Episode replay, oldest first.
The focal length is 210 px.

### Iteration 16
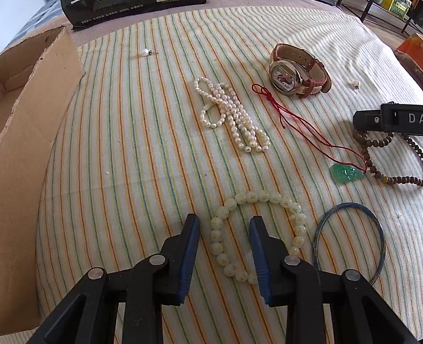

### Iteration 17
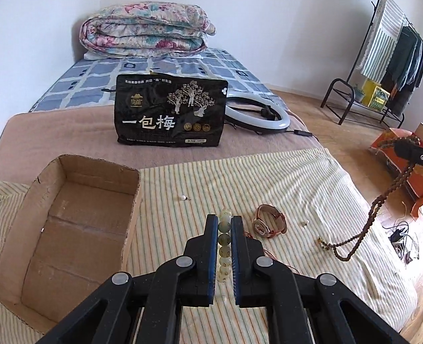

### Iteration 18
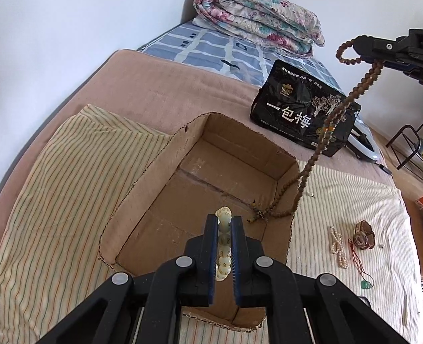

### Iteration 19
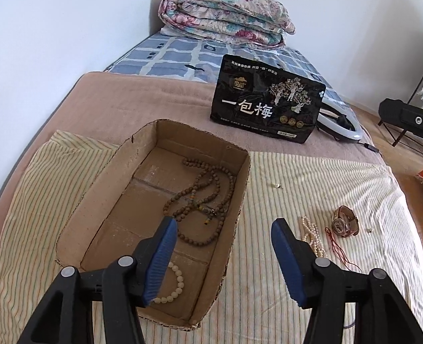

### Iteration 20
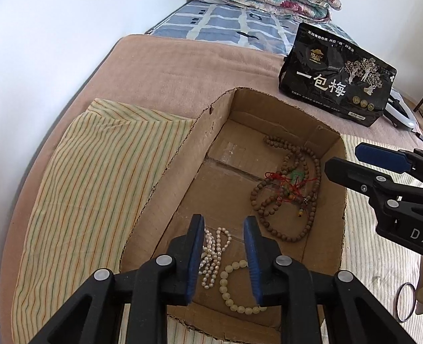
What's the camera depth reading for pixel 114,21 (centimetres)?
36.1
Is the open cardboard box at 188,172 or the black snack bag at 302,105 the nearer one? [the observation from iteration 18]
open cardboard box
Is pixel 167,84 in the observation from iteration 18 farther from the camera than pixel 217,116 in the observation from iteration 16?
yes
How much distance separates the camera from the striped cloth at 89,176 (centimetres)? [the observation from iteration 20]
23.2
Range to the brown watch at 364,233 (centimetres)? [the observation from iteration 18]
29.9
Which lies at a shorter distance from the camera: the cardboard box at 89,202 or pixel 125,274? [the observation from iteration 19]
pixel 125,274
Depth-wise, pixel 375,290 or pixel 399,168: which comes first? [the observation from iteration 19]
pixel 375,290
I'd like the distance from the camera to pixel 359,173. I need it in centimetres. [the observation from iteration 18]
46.4
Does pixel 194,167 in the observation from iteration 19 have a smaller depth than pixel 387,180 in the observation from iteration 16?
no
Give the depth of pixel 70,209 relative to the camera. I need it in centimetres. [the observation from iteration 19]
25.3
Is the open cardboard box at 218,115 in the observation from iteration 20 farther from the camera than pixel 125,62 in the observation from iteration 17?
no
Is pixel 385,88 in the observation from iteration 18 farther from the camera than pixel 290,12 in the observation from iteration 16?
yes
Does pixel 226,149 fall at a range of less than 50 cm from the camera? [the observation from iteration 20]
yes
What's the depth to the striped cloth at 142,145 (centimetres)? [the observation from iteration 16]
14.0
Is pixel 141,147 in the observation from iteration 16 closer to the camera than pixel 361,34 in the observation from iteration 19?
yes
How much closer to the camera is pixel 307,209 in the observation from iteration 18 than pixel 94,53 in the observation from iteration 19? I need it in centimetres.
16.8
